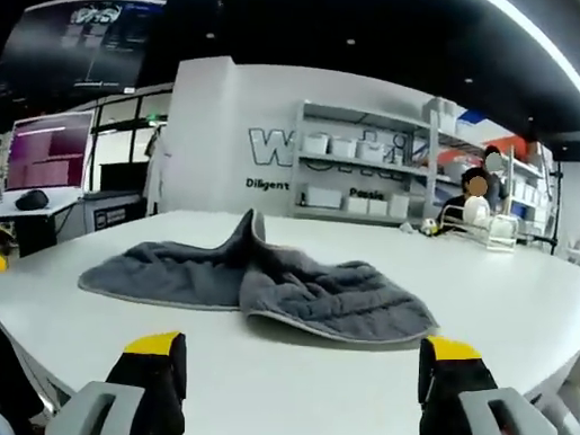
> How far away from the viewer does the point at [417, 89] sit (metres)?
Depth: 2.83 m.
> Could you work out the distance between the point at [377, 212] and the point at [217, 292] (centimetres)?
About 259 cm, straight-line.
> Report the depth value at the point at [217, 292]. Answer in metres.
It's about 0.34 m away.
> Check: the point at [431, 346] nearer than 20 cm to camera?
yes
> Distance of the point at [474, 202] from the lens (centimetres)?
Somewhere near 102 cm.
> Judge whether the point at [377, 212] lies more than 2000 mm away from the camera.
yes
